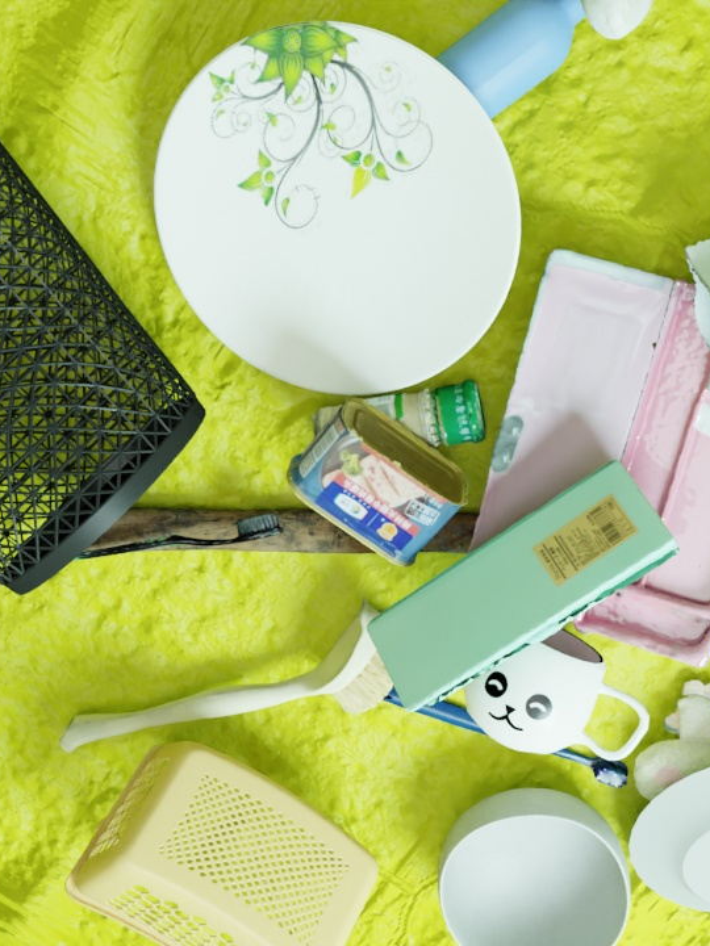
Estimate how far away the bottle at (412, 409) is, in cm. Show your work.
Edges: (315, 435), (481, 407)
Actual span across the view ≈ 10.9 cm
Apparent span = √((481 − 315)² + (435 − 407)²) = 168 px
Focal length ≈ 1210 px
Depth = focal length × actual span ÷ apparent span = 1210 × 10.9 ÷ 168 = 78.5 cm
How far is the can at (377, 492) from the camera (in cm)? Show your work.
Edges: (316, 435), (442, 529)
Actual span across the view ≈ 9.8 cm
Apparent span = √((442 − 316)² + (529 − 435)²) = 157 px
Depth = focal length × actual span ÷ apparent span = 1210 × 9.8 ÷ 157 = 75.5 cm
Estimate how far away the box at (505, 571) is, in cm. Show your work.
Edges: (386, 674), (650, 504)
Actual span across the view ≈ 18.5 cm
Apparent span = √((650 − 386)² + (674 − 504)²) = 314 px
Depth = focal length × actual span ÷ apparent span = 1210 × 18.5 ÷ 314 = 71.3 cm
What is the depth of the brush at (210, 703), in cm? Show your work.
Edges: (59, 741), (376, 615)
Actual span across the view ≈ 23.8 cm
Apparent span = √((376 − 59)² + (741 − 615)²) = 341 px
Depth = focal length × actual span ÷ apparent span = 1210 × 23.8 ÷ 341 = 84.5 cm
